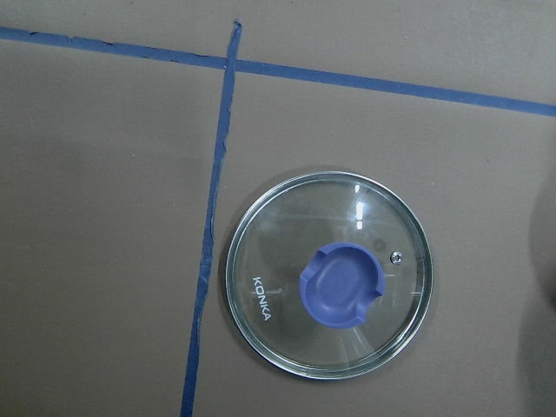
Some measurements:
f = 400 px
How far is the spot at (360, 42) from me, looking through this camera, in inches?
13.4 in
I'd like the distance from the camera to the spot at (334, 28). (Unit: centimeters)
34.0 cm
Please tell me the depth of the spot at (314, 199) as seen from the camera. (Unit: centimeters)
33.9 cm
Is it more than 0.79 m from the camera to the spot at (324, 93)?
Nope
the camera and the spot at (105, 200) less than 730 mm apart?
Yep
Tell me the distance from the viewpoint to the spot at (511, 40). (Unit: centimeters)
34.8 cm
